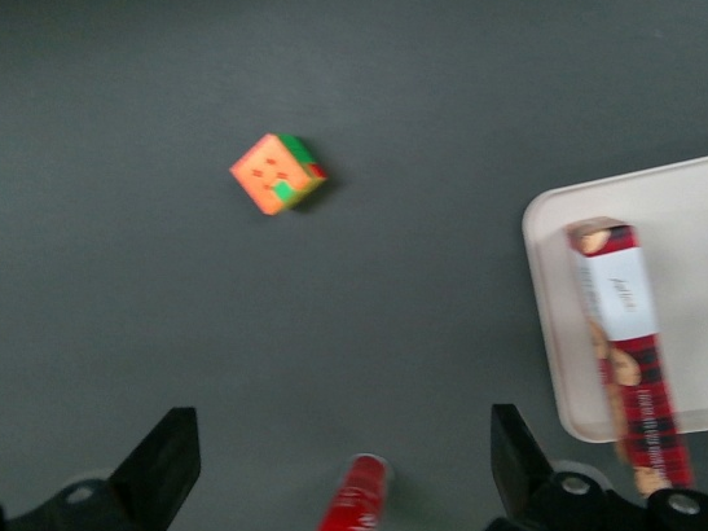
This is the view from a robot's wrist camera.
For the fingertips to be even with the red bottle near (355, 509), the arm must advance 11 inches.
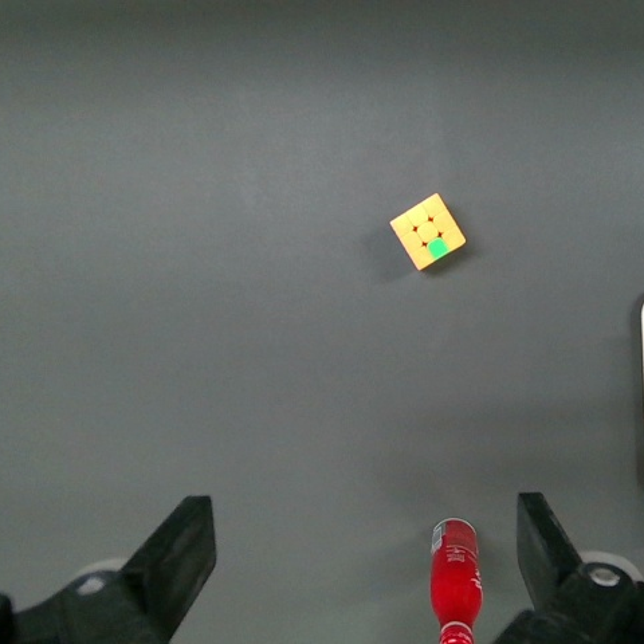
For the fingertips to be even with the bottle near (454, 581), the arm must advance 12 inches.
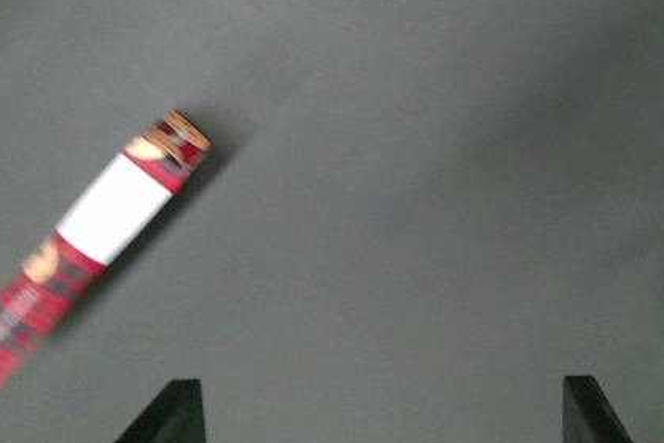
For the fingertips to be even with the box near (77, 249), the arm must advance 11 inches.
